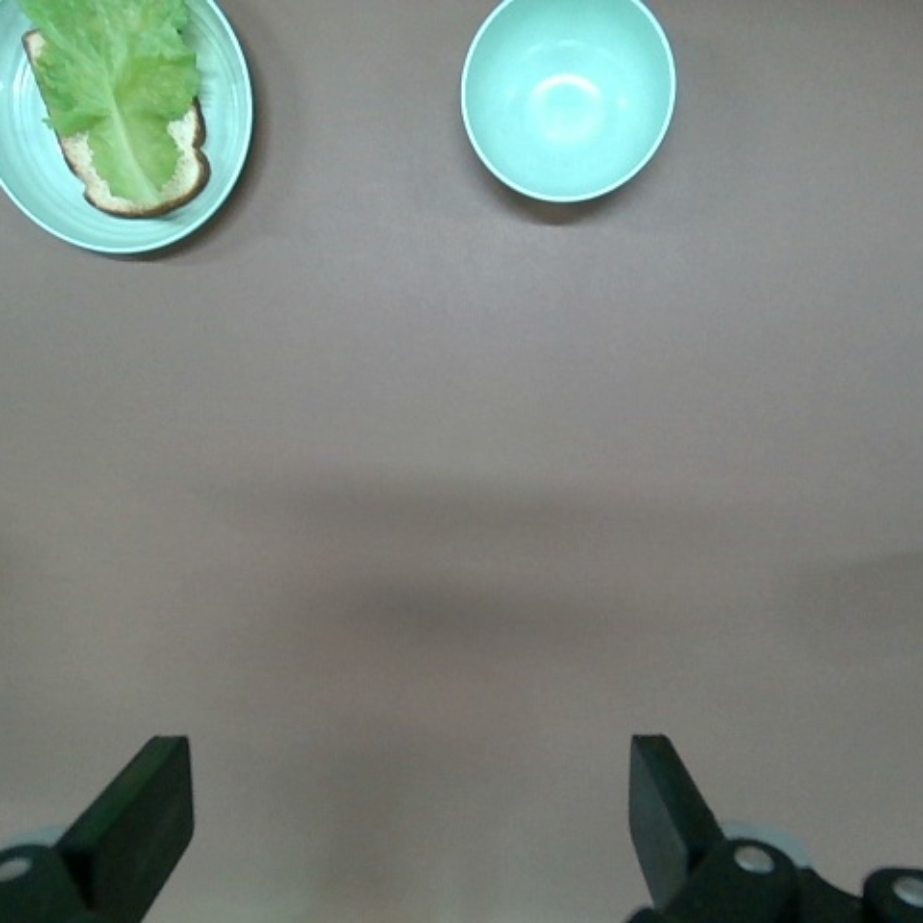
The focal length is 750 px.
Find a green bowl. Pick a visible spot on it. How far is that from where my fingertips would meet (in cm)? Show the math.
Where the fingertips would meet: at (413, 751), depth ~ 16.4 cm
Green bowl: at (566, 77), depth ~ 50.9 cm
Forward = object depth - fingertip depth = 50.9 - 16.4 = 34.5 cm
Right of the fingertips ~ 8.3 cm
Down from the fingertips ~ -33.2 cm
Straight-line distance = sqrt(forward**2 + right**2 + down**2) = sqrt(34.5**2 + 8.3**2 + (-33.2)**2) = 48.6 cm
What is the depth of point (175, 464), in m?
0.585
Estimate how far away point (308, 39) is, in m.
0.525
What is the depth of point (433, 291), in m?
0.550
